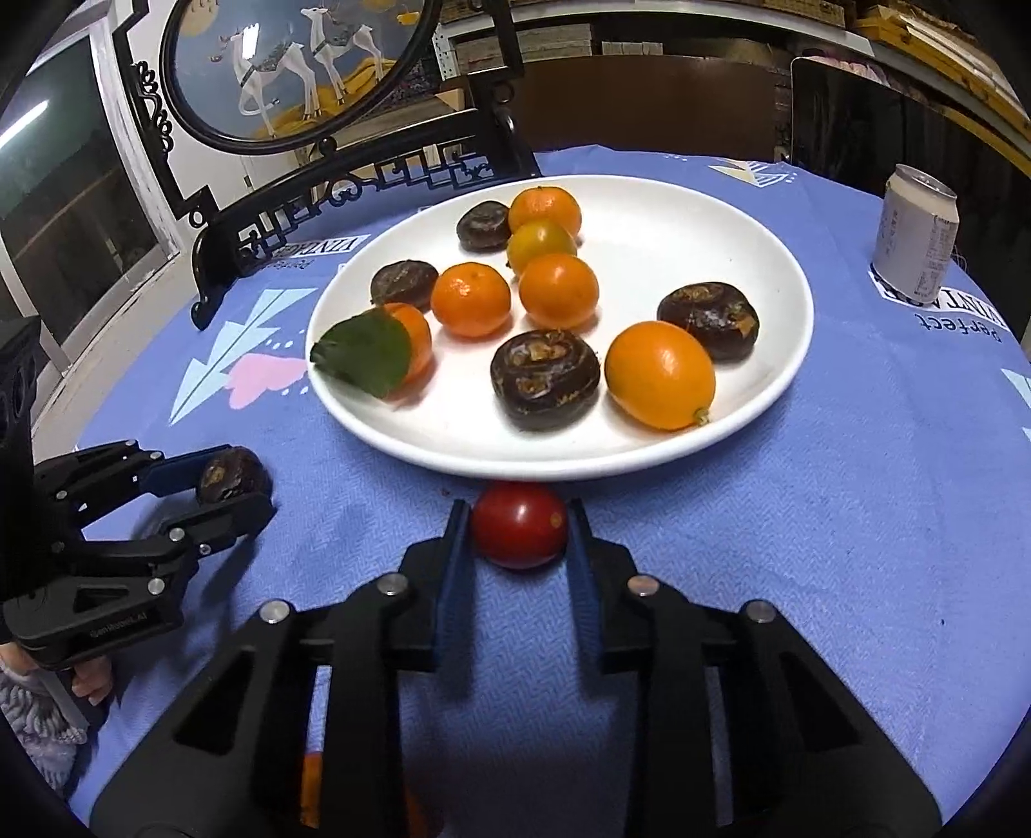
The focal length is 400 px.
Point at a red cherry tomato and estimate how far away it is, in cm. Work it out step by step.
Pixel: (517, 522)
Edge pixels: (470, 526), (566, 526)
Size in pixels = 566 − 470 = 96 px
True size ≈ 2.8 cm
Depth = focal length × true size / size in pixels = 400 × 2.8 / 96 = 11.7 cm
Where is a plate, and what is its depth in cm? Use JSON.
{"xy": [649, 236], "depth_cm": 23.1}
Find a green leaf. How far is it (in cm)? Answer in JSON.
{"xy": [366, 350], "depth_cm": 13.9}
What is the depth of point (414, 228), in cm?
25.1
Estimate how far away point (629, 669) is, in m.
0.063
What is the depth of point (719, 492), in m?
0.124
